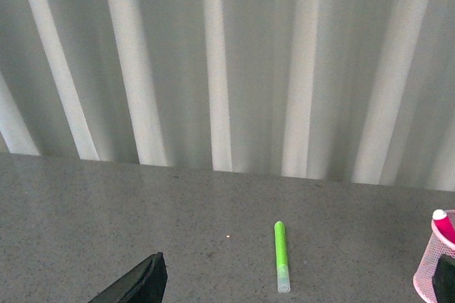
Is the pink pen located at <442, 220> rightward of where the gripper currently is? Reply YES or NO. YES
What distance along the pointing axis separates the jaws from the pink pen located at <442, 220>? 25.0 cm
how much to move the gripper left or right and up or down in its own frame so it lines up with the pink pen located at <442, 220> right: 20.1 cm and down: 15.1 cm
